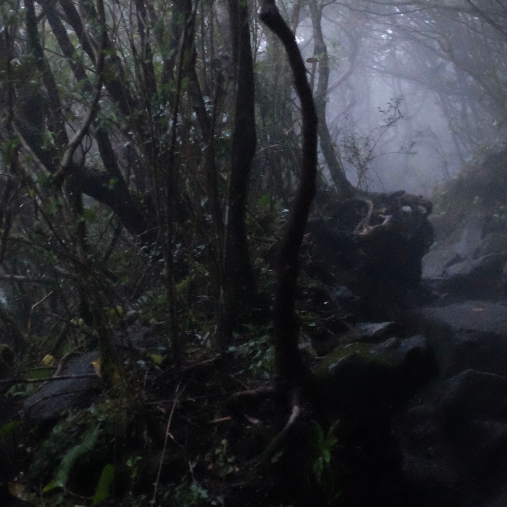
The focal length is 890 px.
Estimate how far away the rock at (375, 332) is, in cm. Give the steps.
Edge pixels: (351, 333), (400, 331)
Real size ≈ 35.1 cm
Apparent size = sqrt((400 - 351)^2 + (333 - 331)^2) = 49 px
Distance = focal length * real size / apparent size = 890 * 35.1 / 49 = 637.5 cm
